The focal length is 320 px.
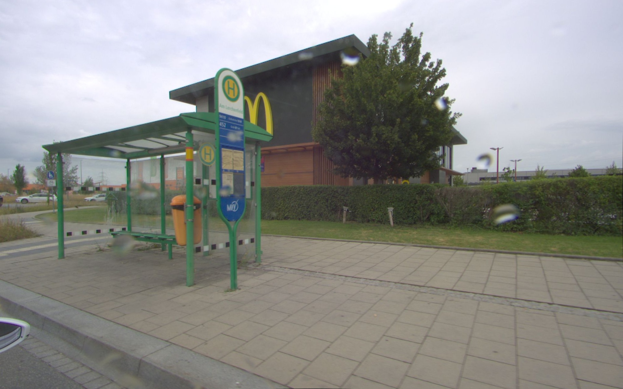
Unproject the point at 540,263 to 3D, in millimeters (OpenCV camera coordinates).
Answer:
(3906, 1035, 5440)

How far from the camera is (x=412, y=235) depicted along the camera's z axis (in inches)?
329

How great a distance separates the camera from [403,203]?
10733mm

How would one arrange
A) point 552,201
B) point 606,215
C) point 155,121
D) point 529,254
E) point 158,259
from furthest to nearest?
point 552,201 → point 606,215 → point 158,259 → point 529,254 → point 155,121

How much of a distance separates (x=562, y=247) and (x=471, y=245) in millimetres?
1679

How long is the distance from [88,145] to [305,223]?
7.10 metres

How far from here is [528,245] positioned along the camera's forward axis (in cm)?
674

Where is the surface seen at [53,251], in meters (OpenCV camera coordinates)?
(-6.36, 1.21, 7.84)

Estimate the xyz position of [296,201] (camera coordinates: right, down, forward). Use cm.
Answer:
(-63, 3, 1319)

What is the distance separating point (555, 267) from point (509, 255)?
899mm

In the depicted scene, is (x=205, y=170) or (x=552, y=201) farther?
(x=552, y=201)

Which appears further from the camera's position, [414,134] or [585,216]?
[414,134]

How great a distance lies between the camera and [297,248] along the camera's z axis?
24.1ft

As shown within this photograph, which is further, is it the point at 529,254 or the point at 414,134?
the point at 414,134

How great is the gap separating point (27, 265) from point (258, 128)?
541 cm

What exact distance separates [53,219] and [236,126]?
60.7 feet

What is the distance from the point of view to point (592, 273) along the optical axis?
481 cm

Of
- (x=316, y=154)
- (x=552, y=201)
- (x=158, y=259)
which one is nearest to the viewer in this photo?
(x=158, y=259)

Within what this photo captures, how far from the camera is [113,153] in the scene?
26.0 ft

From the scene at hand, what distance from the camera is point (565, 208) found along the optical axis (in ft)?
29.0

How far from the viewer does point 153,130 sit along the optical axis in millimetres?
4936

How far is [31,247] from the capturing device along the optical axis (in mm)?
8550

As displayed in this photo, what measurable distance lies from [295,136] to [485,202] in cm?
1338
